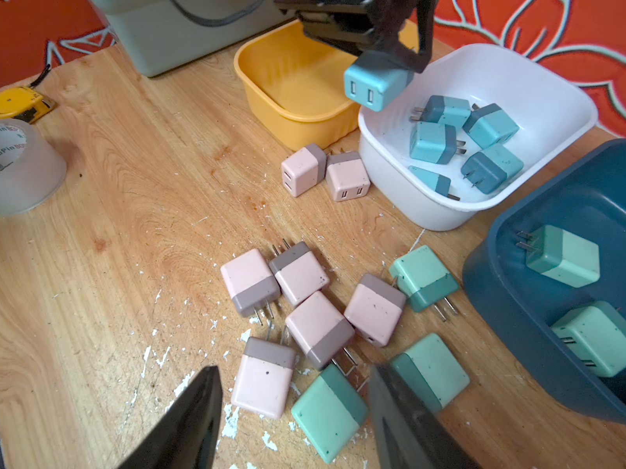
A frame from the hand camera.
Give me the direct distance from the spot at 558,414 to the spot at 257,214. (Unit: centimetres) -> 31.1 centimeters
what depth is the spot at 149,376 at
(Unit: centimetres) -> 21.8 centimeters
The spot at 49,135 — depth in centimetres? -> 32.9 centimeters
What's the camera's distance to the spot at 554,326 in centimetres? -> 24.6 centimeters
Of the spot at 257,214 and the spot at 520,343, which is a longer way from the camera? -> the spot at 257,214
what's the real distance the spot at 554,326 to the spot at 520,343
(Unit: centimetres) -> 5.4 centimeters
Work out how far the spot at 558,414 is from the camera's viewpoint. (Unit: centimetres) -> 23.0 centimeters
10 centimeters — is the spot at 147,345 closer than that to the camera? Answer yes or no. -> no
